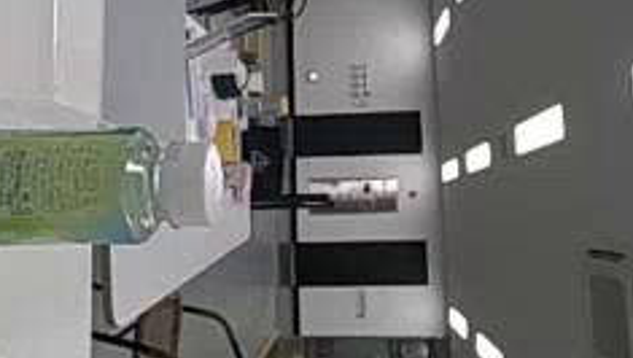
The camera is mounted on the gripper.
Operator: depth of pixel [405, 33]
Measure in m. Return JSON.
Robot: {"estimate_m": 7.50}
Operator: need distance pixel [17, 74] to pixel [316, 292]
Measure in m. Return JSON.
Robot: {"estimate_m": 7.25}
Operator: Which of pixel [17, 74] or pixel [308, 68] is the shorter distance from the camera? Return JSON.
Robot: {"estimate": "pixel [17, 74]"}
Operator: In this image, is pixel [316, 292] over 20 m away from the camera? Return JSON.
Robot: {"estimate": false}
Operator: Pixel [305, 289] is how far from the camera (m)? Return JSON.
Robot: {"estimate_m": 7.39}
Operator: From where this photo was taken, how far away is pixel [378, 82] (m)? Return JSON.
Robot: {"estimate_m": 7.41}
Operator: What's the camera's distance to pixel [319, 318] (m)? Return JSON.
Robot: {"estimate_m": 7.40}
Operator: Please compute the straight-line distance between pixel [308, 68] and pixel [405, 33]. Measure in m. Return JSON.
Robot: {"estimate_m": 1.35}
